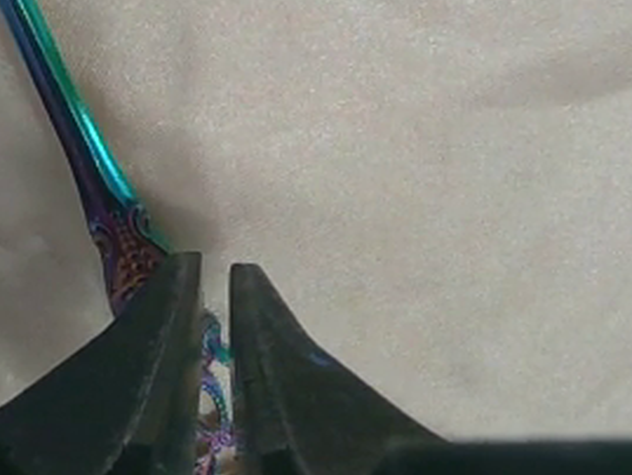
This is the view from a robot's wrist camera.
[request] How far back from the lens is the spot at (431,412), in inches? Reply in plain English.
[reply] The spot at (431,412) appears at a camera distance of 7.6 in.
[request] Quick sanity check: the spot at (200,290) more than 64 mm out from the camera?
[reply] yes
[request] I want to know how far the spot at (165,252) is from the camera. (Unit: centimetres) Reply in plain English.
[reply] The spot at (165,252) sits 15.4 cm from the camera.
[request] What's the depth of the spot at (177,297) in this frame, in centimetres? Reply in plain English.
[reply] Along the camera's viewing axis, the spot at (177,297) is 12.5 cm out.
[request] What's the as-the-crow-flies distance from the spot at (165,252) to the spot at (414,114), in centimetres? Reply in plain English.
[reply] From the spot at (165,252) to the spot at (414,114) it is 5.0 cm.
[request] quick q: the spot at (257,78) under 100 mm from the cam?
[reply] no
